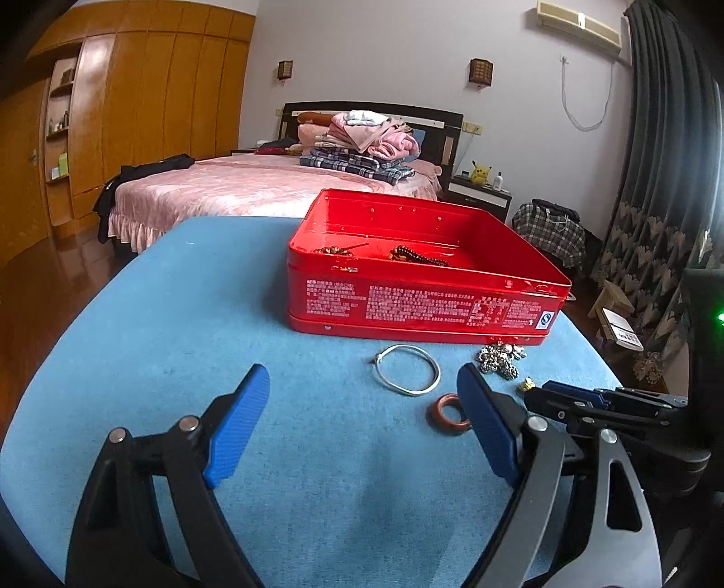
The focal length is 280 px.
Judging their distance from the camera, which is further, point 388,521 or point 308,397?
point 308,397

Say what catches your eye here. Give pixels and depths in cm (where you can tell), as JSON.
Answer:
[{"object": "silver bangle", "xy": [409, 393]}, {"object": "red-brown ring", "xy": [434, 414]}, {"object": "open red tin box", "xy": [425, 289], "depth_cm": 19.2}, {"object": "blue table cloth", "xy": [181, 362], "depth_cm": 16.3}, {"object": "gold ornament", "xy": [527, 385]}]

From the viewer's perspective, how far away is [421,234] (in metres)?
0.401

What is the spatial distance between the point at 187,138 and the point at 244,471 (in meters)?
3.552

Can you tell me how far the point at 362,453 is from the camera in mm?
133

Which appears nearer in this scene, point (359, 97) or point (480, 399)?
point (480, 399)

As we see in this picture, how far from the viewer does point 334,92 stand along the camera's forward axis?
226.2cm

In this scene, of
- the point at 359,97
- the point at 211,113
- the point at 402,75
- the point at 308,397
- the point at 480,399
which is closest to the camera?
the point at 480,399

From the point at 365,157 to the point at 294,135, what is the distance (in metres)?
1.877

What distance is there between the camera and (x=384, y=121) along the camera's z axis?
1235 mm

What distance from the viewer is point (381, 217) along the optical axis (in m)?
0.387

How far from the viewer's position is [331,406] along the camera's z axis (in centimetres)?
15.8

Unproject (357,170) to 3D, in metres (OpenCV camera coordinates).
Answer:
(-0.033, -0.647, 1.325)

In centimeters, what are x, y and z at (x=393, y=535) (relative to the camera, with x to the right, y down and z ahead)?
(1.4, 11.1, 9.4)

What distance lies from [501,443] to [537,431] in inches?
0.45

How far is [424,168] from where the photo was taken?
6.396 feet

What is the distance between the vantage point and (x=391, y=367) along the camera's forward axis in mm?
194

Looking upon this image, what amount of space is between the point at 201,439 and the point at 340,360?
0.134m
